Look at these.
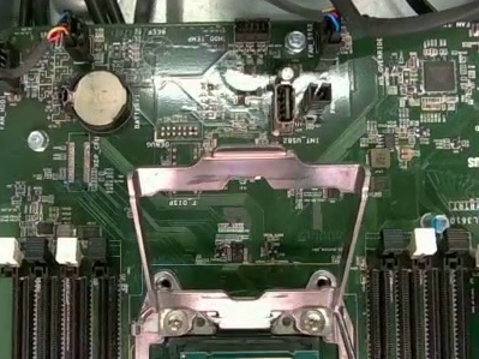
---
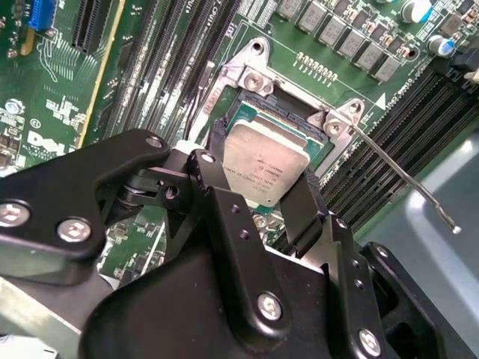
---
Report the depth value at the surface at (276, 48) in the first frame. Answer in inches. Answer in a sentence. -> The camera's distance to the surface at (276, 48) in the first frame comes out to 7.1 in.
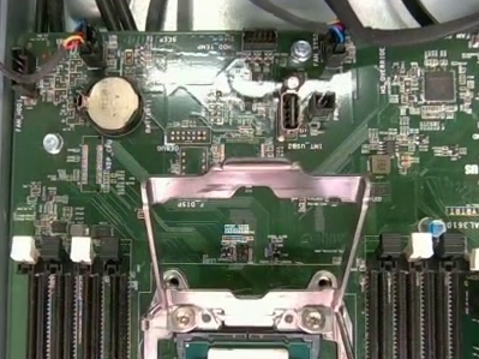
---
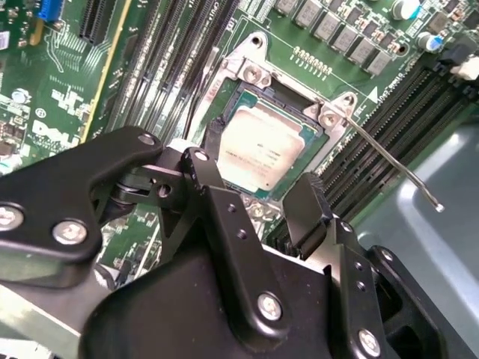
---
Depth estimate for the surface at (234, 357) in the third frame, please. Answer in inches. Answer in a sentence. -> By my estimate, the surface at (234, 357) in the third frame is 6.5 in from the camera.
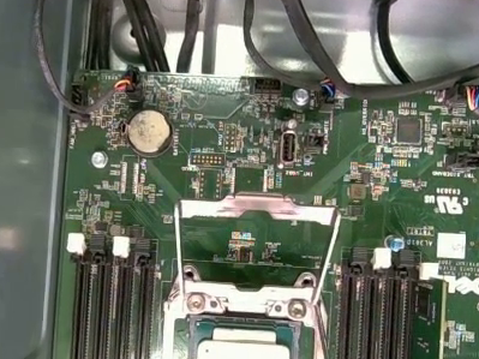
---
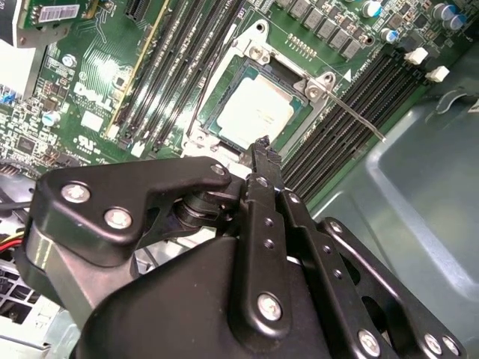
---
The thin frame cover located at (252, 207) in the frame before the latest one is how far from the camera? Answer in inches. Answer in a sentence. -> Measured from the camera, the thin frame cover located at (252, 207) in the frame before the latest one is 8.9 in away.
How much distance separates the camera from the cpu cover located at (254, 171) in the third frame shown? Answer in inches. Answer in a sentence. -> The depth of the cpu cover located at (254, 171) in the third frame shown is 7.1 in.
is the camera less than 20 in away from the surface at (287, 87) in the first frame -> Yes
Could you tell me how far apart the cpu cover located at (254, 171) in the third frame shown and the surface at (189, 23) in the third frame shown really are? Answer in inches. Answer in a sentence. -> As the crow flies, the cpu cover located at (254, 171) in the third frame shown to the surface at (189, 23) in the third frame shown is 2.8 in.
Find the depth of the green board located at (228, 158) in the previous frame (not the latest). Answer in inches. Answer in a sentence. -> Relative to the camera, the green board located at (228, 158) in the previous frame (not the latest) sits at a depth of 9.0 in.
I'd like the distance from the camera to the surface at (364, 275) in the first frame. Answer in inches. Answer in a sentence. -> Seen from the camera, the surface at (364, 275) in the first frame lies at a depth of 6.6 in.
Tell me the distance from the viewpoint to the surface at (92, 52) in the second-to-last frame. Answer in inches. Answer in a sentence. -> The distance from the camera to the surface at (92, 52) in the second-to-last frame is 9.7 in.
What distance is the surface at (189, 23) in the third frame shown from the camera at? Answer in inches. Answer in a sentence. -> The surface at (189, 23) in the third frame shown sits 8.0 in from the camera.
